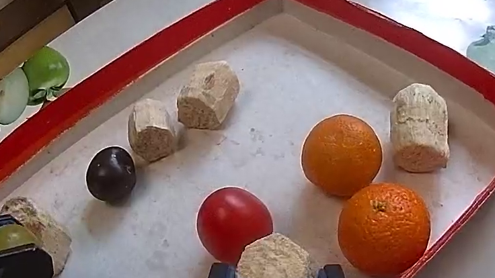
If the small orange at column 383, row 227 is dragged toward the red tomato at column 234, row 217, which side of the small orange at column 383, row 227 leads, left or right?
left
For a person standing opposite the camera and facing it, which side of the red tomato at column 234, row 217 is the small orange at column 383, row 227 on from their point of view, left or right?
left
